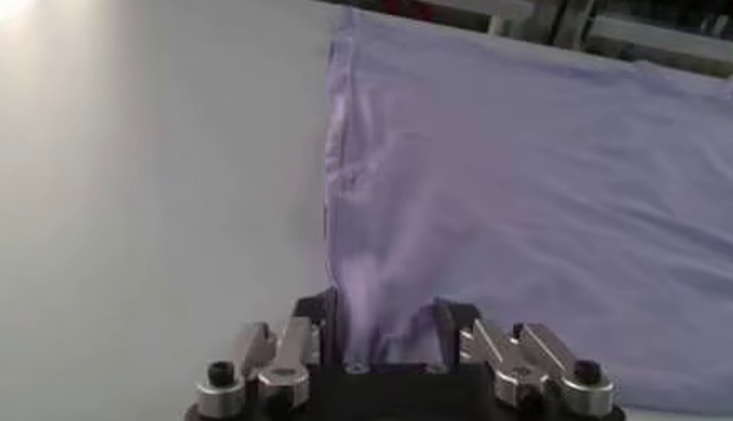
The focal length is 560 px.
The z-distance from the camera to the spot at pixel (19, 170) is 23.8 centimeters.
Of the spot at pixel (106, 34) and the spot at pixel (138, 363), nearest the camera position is the spot at pixel (138, 363).
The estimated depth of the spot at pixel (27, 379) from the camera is 17.2 centimeters.
